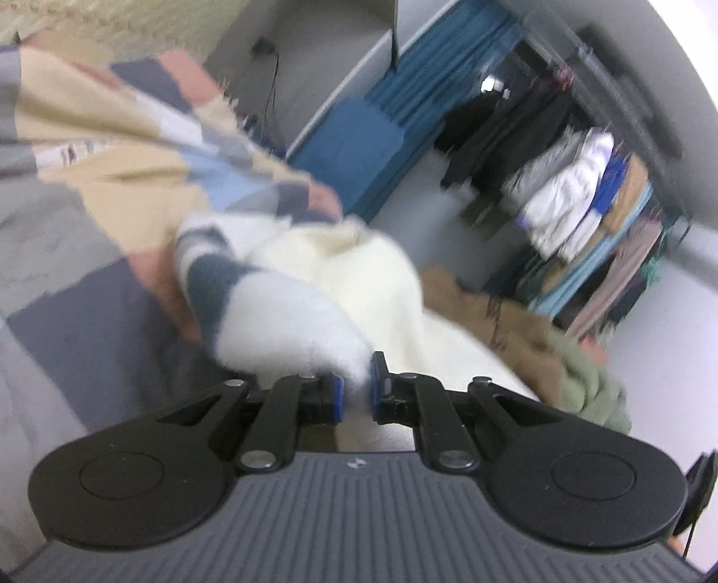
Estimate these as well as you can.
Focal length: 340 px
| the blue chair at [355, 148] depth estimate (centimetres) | 151.5 |
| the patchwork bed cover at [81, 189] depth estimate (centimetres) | 24.9 |
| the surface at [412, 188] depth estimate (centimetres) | 240.1 |
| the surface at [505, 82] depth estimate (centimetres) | 196.6 |
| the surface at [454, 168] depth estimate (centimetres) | 149.7 |
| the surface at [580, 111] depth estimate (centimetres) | 171.8 |
